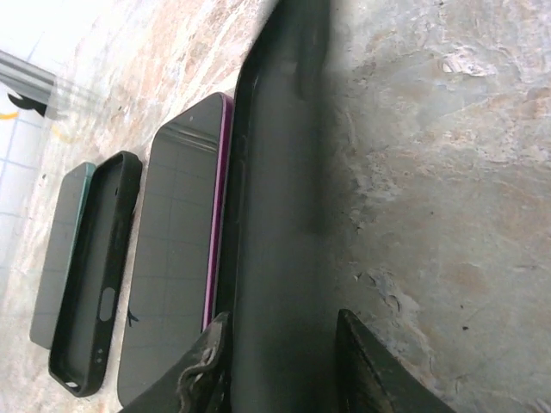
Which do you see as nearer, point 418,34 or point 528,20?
point 528,20

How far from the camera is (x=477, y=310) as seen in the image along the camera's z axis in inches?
3.04

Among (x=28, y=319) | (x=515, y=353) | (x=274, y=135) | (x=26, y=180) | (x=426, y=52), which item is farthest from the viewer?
(x=26, y=180)

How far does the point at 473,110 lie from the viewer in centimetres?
8.9

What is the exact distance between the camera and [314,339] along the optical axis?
0.101m

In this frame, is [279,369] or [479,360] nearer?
[479,360]

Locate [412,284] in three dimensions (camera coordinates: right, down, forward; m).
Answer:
(0.035, 0.020, 0.088)

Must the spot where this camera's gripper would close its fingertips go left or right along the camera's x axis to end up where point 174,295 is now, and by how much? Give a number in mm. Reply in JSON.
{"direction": "left", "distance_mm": 48}

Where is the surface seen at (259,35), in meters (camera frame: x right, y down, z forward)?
(-0.009, -0.081, 0.159)

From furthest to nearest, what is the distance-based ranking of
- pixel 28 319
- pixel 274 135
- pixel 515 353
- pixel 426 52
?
1. pixel 28 319
2. pixel 274 135
3. pixel 426 52
4. pixel 515 353

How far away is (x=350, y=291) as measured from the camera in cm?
10.0

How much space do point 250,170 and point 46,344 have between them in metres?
0.221

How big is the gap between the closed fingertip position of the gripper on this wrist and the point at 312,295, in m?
0.015

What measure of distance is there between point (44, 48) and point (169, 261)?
1.859 feet

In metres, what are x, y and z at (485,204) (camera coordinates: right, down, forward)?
(0.050, -0.001, 0.081)

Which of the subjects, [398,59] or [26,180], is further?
[26,180]

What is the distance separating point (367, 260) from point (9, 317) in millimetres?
443

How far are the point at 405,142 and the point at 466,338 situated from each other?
0.055 m

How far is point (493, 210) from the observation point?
80 mm

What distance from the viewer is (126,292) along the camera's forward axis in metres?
0.196

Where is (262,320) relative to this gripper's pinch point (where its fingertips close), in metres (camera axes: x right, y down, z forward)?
(-0.008, 0.004, 0.021)

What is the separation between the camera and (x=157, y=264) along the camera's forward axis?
6.49 inches

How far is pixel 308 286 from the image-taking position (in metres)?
0.107

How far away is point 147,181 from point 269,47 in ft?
0.326

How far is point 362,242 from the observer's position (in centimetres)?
10.1

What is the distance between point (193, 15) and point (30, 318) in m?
0.308

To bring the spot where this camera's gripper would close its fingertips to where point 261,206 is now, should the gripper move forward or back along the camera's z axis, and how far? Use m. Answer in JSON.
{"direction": "forward", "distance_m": 0.036}
